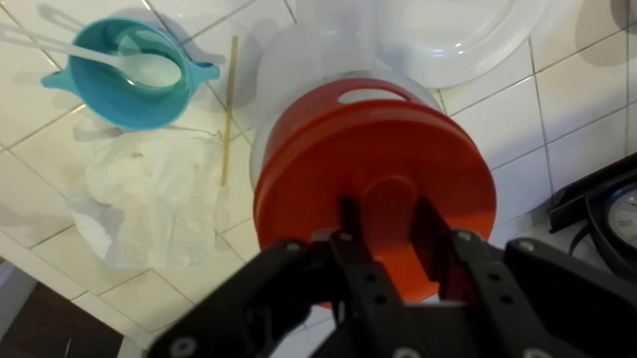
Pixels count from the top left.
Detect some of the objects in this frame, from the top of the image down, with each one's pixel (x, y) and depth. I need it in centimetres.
- white plate: [436, 44], 39.0 cm
- white plastic spoon: [151, 70], 35.4 cm
- teal bowl: [125, 103], 34.7 cm

